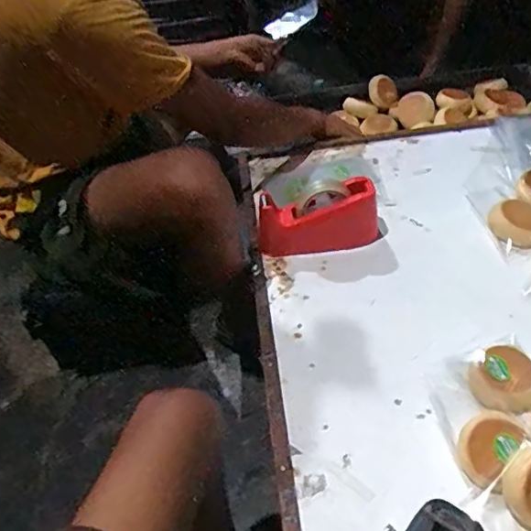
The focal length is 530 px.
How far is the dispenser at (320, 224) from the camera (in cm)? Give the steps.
Opposite edges: (257, 225), (377, 211)
Real size ≈ 20.5 cm
Size in the image = √((377 − 257)² + (225 − 211)²) = 121 px
Depth = focal length × real size / size in the image = 530 × 20.5 / 121 = 89.8 cm
